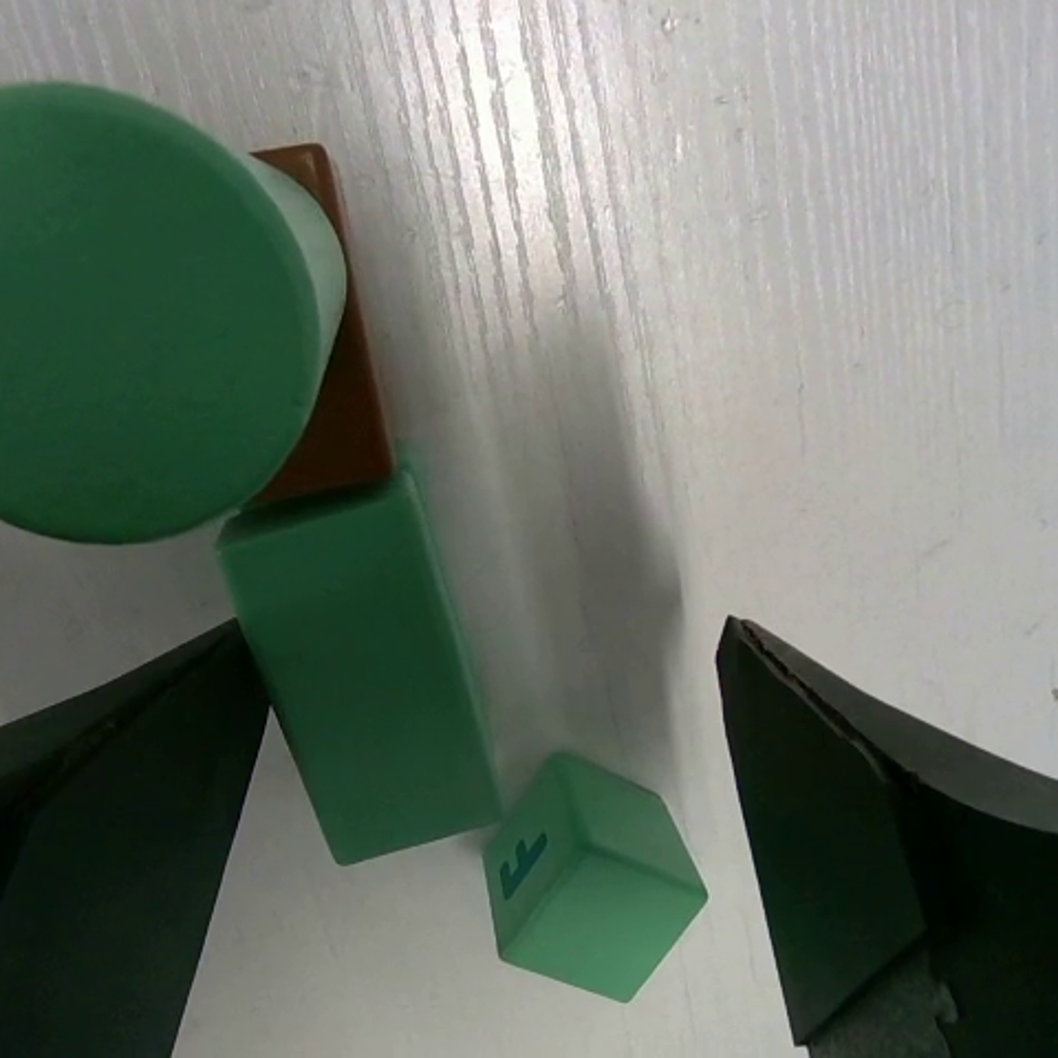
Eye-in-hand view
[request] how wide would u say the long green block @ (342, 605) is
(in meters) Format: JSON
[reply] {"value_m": 0.029}
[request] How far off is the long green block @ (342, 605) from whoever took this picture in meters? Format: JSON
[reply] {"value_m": 0.127}
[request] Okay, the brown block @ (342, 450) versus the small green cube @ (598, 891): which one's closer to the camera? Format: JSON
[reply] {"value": "brown block"}
